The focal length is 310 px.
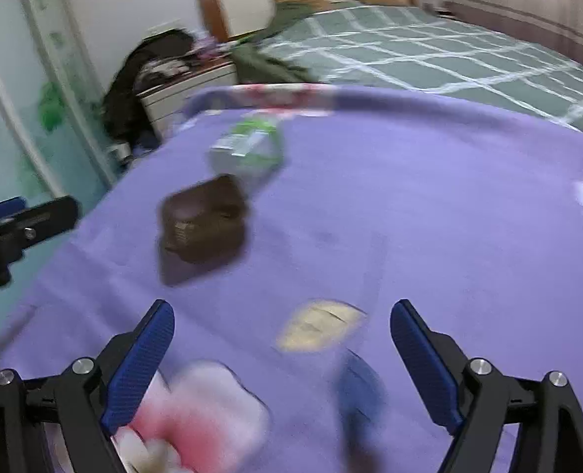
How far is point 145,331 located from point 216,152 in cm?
19.3

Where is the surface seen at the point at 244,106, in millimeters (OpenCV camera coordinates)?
(-69, -192, 418)

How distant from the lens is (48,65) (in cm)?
88.9

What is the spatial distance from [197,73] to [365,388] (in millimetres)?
1885

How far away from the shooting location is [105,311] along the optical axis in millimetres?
206

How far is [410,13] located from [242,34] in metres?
1.319

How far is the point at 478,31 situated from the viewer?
58.05 inches

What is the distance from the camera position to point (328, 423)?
0.138 metres

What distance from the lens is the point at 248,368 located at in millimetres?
166

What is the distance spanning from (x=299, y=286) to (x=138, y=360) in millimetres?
131

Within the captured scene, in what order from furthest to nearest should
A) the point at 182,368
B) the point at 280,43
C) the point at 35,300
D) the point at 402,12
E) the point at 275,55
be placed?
1. the point at 402,12
2. the point at 280,43
3. the point at 275,55
4. the point at 35,300
5. the point at 182,368

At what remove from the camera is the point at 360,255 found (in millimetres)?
210

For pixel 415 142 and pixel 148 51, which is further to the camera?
pixel 148 51

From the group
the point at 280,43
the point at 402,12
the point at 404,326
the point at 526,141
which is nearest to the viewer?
the point at 404,326

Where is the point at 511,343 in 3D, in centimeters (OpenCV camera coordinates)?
(13.5, 6.7, 14.2)

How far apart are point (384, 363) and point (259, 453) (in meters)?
0.084

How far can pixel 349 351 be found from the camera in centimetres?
16.5

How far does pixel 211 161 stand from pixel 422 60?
115.7 centimetres

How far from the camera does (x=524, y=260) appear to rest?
0.583 ft

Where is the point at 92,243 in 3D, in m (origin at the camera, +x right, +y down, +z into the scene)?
(-0.205, 0.009, 0.268)

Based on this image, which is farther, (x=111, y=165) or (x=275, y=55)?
(x=111, y=165)

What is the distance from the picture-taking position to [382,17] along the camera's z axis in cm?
167.3

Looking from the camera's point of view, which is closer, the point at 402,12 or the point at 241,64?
the point at 241,64
